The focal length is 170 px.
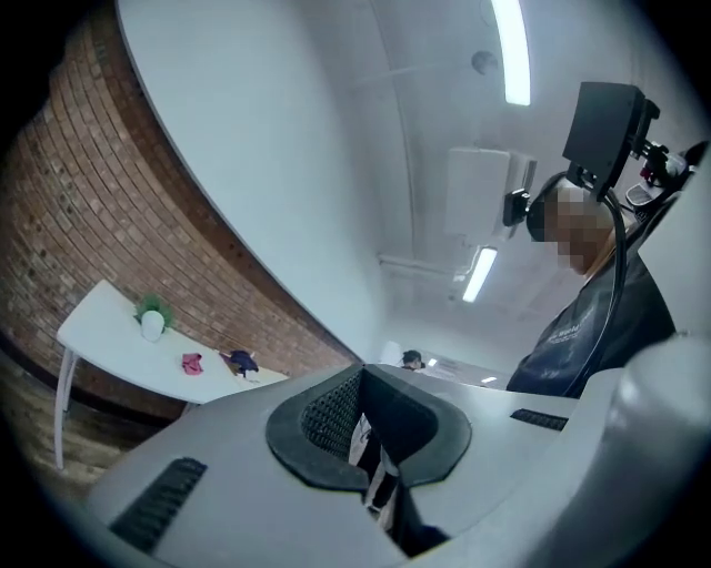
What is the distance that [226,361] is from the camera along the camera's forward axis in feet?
2.948

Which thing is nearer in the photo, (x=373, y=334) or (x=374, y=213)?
(x=374, y=213)

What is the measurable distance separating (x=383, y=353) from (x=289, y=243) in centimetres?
332.7

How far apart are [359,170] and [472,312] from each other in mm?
3771

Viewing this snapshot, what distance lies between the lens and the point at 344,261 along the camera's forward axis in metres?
1.943

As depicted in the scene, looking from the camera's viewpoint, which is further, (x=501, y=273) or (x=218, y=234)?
(x=501, y=273)

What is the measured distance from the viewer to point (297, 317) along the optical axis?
167.0cm

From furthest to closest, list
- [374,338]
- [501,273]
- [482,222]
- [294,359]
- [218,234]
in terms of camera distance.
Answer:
[374,338], [501,273], [294,359], [482,222], [218,234]

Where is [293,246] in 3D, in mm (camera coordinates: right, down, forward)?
(-526, -291, 1272)

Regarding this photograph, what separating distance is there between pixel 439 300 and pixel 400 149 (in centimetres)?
299.0

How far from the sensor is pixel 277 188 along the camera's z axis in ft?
3.311

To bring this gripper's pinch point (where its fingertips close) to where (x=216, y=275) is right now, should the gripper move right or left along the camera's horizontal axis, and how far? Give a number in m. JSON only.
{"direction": "left", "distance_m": 0.957}

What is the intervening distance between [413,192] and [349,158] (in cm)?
91.4

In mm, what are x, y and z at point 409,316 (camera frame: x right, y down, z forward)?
(1184, 806, 3918)

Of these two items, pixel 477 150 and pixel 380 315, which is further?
pixel 380 315

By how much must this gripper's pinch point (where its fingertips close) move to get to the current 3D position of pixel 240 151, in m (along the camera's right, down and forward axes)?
(-0.710, -0.831, 0.602)

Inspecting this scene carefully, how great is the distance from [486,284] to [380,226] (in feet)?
7.917

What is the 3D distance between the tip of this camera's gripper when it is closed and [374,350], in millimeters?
3829

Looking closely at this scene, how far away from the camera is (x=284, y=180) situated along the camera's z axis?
1.040 m

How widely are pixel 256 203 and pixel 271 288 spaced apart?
2.303 ft

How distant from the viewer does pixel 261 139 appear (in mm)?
786

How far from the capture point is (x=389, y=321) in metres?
4.001

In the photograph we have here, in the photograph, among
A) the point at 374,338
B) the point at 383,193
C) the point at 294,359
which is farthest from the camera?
the point at 374,338

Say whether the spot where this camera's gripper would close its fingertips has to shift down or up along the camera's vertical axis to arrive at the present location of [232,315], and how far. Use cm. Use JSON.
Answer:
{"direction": "down", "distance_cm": 18.7}

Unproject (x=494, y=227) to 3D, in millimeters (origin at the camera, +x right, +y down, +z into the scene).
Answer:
(1448, -597, 1481)

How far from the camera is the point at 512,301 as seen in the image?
110.93 inches

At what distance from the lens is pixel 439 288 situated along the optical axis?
10.614 ft
